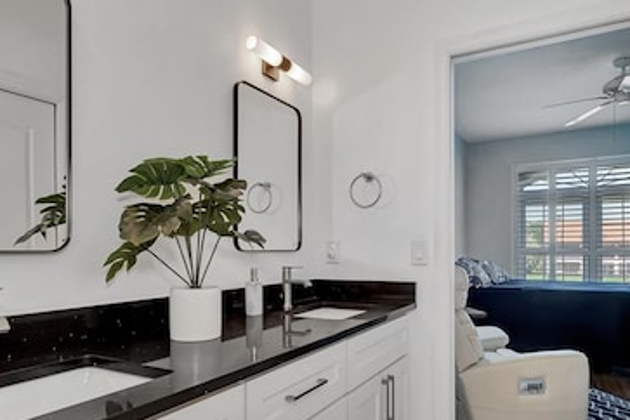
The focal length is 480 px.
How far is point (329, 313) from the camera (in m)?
2.090
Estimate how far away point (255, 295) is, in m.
1.911
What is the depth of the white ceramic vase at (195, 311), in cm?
141.2
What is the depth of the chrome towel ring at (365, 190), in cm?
237.5
